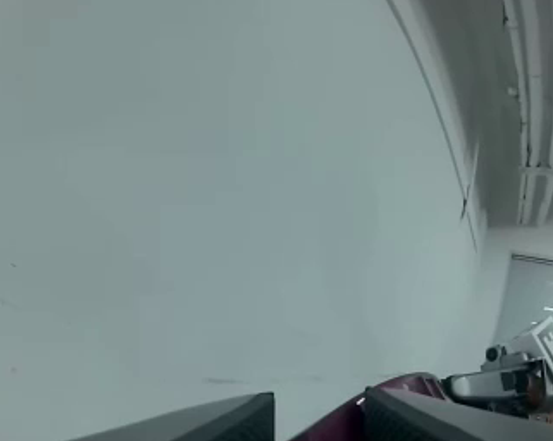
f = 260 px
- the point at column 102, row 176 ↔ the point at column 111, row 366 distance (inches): 9
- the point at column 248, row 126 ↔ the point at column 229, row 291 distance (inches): 11
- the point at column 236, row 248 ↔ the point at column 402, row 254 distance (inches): 25
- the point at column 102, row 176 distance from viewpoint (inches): 12
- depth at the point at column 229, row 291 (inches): 16
